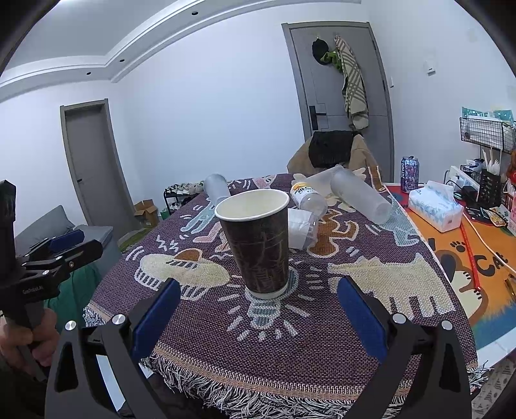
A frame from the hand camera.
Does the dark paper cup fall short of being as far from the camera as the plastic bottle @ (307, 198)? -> yes
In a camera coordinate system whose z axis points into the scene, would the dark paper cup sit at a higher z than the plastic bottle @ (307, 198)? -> no
